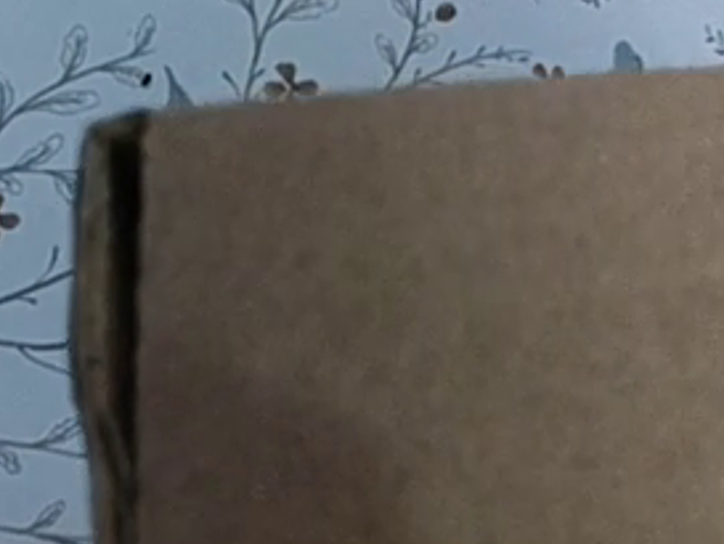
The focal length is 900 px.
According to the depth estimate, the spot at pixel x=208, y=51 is 9.4 in from the camera.
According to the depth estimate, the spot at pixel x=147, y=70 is 9.1 in from the camera.
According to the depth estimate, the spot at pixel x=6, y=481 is 7.6 in from the camera.
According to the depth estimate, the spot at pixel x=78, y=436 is 8.0 in from the camera.
